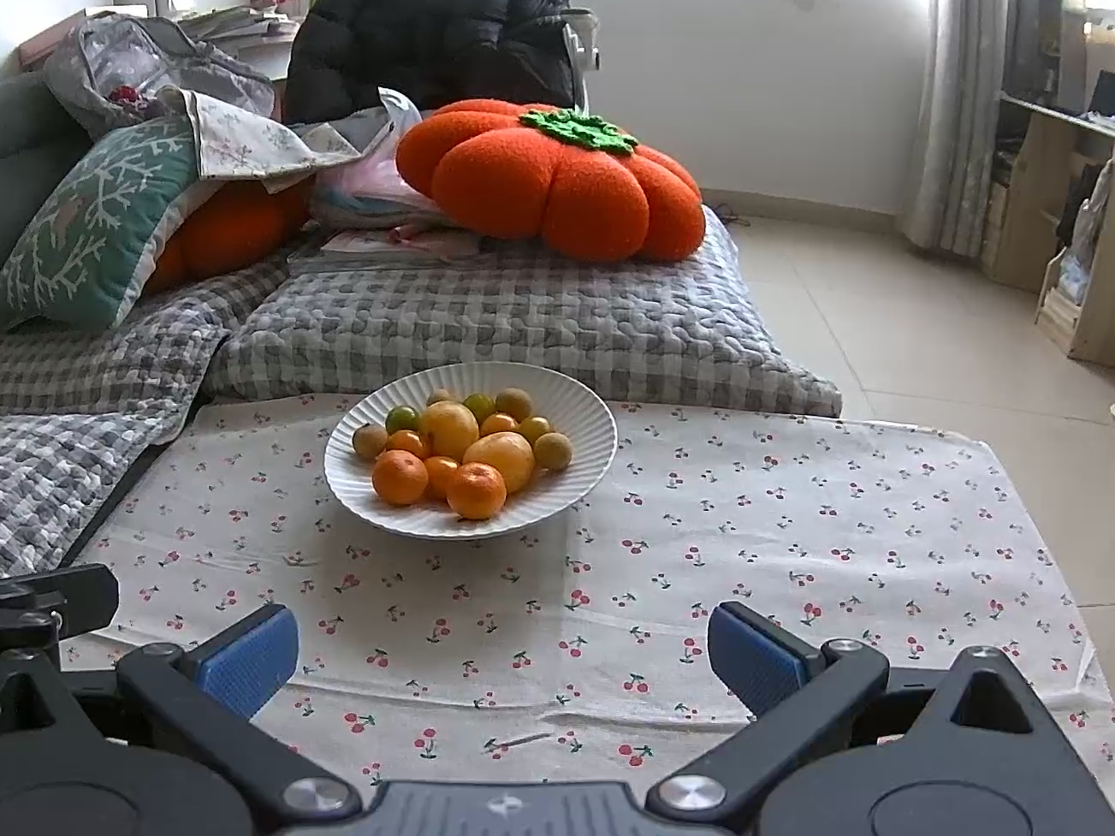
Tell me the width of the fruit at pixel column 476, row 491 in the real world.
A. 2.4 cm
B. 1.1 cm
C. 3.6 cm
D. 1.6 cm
C
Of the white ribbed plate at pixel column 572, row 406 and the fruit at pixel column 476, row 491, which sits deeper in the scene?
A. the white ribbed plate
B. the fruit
A
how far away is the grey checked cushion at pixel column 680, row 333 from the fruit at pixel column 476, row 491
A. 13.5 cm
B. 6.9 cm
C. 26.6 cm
C
